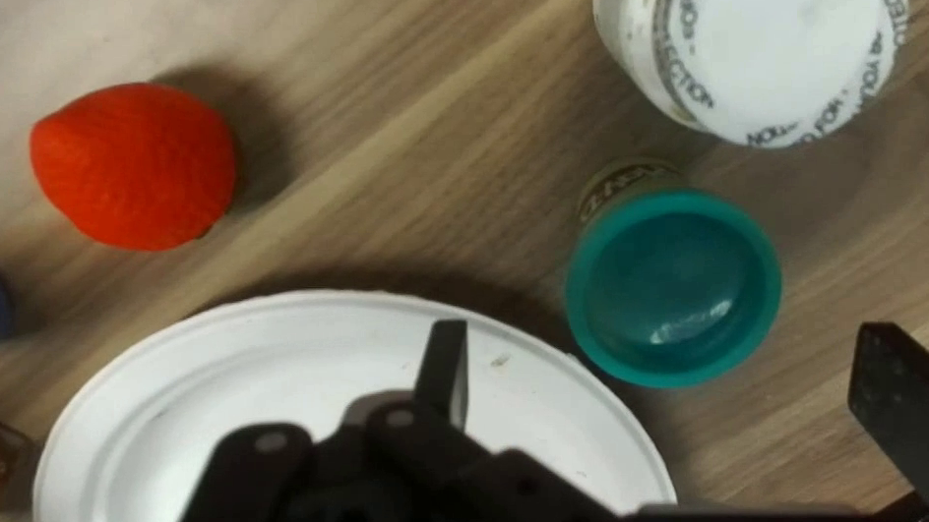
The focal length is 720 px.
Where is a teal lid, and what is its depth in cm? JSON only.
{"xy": [674, 275], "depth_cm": 17.2}
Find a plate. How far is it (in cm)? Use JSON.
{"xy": [272, 359], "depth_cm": 22.7}
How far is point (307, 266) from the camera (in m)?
0.224
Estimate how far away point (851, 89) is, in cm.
12.2
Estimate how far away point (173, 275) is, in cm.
22.4
